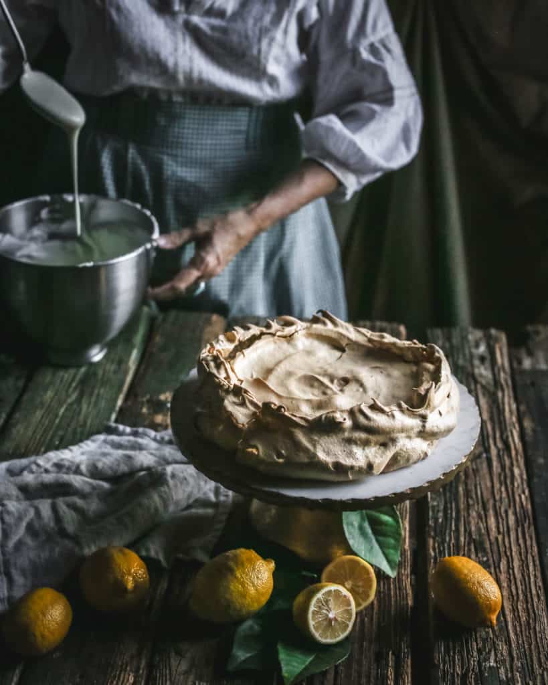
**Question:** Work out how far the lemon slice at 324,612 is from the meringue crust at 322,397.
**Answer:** 20.0 cm

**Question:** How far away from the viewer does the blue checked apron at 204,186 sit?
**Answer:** 171.0 cm

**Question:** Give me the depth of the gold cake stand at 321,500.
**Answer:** 109.7 cm

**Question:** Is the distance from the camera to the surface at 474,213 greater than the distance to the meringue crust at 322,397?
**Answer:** Yes

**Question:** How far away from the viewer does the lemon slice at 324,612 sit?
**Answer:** 111.5 cm

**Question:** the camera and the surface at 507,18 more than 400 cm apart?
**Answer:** No

